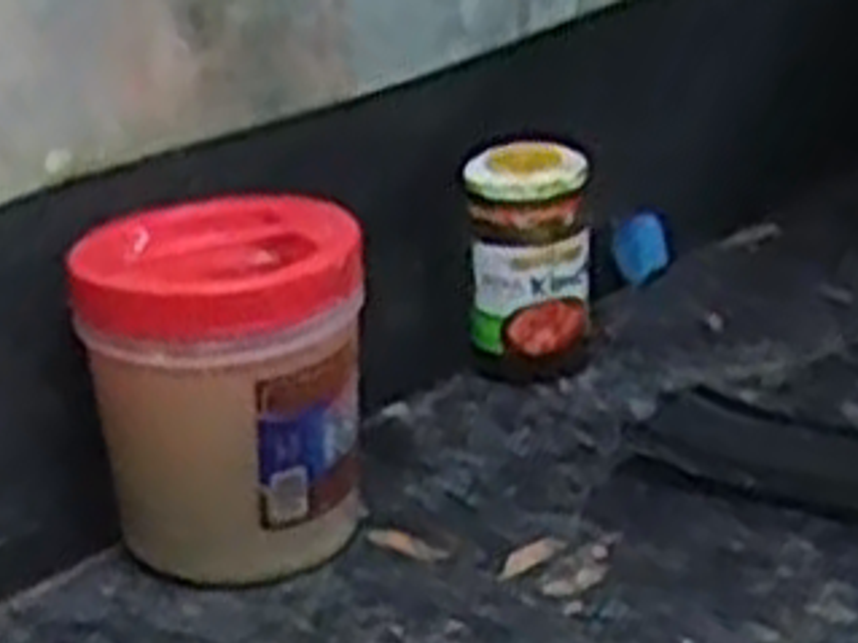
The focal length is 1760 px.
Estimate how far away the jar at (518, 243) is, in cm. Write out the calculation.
Opposite edges: (525, 138), (525, 378)
True size: about 12.0 cm
Size in the image = 378 - 138 = 240 px
Depth = focal length * true size / size in the image = 1760 * 12.0 / 240 = 88.0 cm
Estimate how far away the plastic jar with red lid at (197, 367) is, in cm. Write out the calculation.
Opposite edges: (231, 195), (231, 587)
True size: about 17.1 cm
Size in the image = 587 - 195 = 392 px
Depth = focal length * true size / size in the image = 1760 * 17.1 / 392 = 76.8 cm
